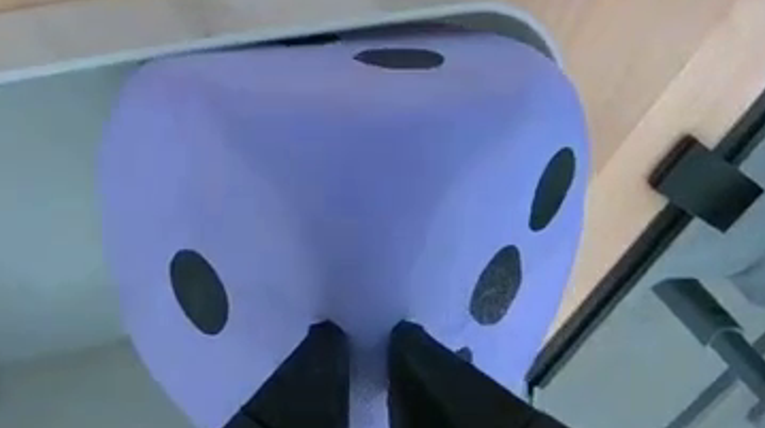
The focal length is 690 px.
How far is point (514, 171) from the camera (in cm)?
12.2
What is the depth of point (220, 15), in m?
0.16
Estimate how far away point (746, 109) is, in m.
0.28
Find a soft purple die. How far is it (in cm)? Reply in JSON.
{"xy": [344, 177], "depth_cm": 10.9}
